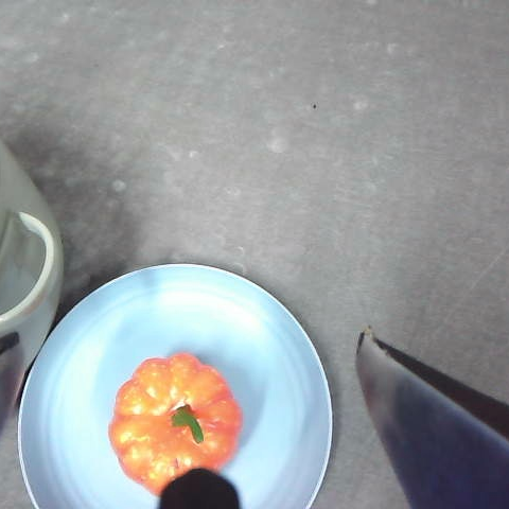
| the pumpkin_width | 2.9 inches |
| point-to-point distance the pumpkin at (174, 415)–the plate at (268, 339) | 3.9 inches |
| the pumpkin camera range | 10.8 inches |
